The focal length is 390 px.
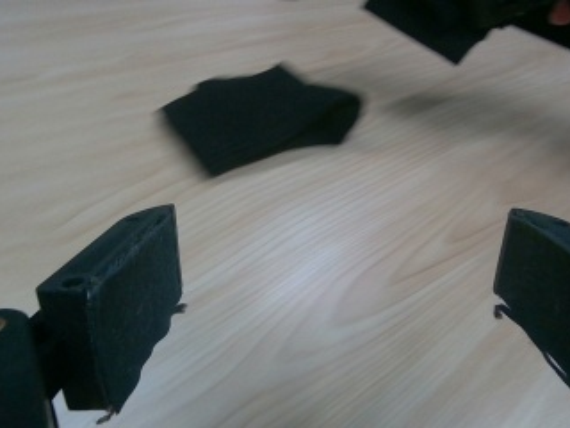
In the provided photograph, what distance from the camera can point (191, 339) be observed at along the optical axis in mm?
160

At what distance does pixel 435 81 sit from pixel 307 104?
0.180m

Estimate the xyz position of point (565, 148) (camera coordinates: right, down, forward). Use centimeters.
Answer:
(22.9, -5.3, 30.3)

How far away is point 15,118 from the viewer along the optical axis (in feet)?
0.834

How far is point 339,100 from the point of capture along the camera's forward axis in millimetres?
249

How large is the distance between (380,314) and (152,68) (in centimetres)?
26.8

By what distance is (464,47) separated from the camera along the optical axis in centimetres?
25.8

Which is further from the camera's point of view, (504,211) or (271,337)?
(504,211)

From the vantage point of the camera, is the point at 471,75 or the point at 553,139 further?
the point at 471,75

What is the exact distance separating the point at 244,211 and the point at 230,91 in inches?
3.89

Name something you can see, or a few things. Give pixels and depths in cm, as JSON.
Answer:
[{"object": "table", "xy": [59, 107], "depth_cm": 26.8}, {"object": "folded black cloth", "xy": [259, 115], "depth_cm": 25.4}]

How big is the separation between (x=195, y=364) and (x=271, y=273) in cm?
5.4

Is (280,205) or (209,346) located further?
(280,205)

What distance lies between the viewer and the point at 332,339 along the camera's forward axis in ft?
0.544

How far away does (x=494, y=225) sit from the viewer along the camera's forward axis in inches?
8.97

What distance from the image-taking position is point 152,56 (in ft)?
1.108

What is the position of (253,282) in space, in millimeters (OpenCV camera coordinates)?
(-14, 32, 183)

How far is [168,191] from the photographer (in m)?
0.220
